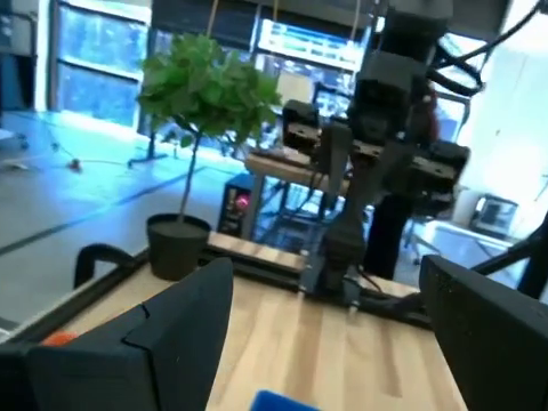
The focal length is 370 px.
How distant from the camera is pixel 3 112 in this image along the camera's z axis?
4.44 meters

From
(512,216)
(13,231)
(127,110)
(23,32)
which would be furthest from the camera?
(127,110)

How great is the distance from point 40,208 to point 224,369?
2.99 meters

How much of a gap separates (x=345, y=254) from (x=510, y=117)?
4.61 m

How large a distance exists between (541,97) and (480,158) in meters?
0.95

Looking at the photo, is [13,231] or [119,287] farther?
[13,231]

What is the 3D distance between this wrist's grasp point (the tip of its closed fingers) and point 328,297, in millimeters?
652

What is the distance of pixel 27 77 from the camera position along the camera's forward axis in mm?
4339

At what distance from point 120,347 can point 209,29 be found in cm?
514.2

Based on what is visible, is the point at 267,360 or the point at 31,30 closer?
the point at 267,360

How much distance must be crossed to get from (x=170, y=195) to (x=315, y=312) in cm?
341.2

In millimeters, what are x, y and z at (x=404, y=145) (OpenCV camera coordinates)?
(124, -57, 344)

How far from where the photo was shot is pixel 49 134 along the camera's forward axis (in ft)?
15.73

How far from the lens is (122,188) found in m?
3.77

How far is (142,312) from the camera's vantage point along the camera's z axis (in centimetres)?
7.3

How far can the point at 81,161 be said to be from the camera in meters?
4.28

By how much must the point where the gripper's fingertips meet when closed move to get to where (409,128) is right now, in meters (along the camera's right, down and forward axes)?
(0.122, -0.098, 0.260)

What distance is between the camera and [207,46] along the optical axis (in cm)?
56.6

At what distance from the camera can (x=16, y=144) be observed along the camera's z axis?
13.649ft

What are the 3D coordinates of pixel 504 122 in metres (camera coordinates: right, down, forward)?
(2.768, -0.996, 4.290)

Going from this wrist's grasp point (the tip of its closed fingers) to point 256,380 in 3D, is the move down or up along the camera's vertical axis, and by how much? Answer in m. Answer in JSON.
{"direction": "down", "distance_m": 0.220}

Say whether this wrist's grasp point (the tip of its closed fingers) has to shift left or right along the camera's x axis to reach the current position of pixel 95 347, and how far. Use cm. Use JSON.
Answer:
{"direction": "left", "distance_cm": 4.4}

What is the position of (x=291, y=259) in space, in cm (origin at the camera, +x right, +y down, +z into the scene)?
(4.4, 13.1, 89.1)

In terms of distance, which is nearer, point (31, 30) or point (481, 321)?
point (481, 321)

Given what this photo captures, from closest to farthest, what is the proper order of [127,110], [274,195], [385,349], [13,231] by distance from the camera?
[385,349]
[13,231]
[274,195]
[127,110]

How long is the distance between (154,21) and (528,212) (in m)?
5.30

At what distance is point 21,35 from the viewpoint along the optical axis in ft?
12.72
